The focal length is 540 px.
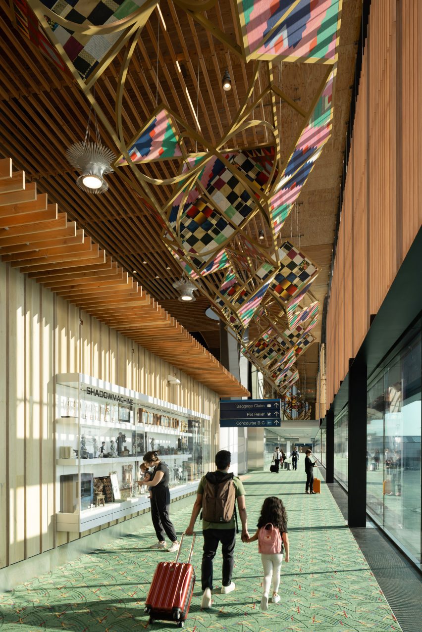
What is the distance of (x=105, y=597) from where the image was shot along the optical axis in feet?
17.6

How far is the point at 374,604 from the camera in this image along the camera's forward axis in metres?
5.18

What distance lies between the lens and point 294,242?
16594 millimetres

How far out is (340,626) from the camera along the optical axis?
15.0 ft

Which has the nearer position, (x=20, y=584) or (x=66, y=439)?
(x=20, y=584)

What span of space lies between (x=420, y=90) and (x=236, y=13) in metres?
1.74

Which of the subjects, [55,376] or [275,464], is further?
[275,464]

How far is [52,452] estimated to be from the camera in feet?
23.0

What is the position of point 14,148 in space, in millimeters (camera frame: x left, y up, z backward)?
(2847, 2427, -7844)

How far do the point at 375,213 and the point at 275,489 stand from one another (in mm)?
14117

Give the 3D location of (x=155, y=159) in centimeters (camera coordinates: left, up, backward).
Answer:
(49, 138, -474)

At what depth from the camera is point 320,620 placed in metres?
4.71

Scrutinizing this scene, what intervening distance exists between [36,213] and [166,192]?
4.49 m

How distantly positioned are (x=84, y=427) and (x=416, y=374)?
14.8 ft

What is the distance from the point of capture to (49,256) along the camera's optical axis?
627cm

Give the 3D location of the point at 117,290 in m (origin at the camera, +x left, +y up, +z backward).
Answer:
(1.29, 0.35, -7.41)

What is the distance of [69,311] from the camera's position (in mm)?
7957

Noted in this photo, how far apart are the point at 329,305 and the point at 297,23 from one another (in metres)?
19.2

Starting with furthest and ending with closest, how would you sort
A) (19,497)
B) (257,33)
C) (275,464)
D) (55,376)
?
(275,464), (55,376), (19,497), (257,33)

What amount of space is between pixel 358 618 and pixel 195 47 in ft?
19.8

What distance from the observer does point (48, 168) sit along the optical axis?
833 cm

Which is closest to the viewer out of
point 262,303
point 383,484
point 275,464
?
point 383,484

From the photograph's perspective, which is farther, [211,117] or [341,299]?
[341,299]
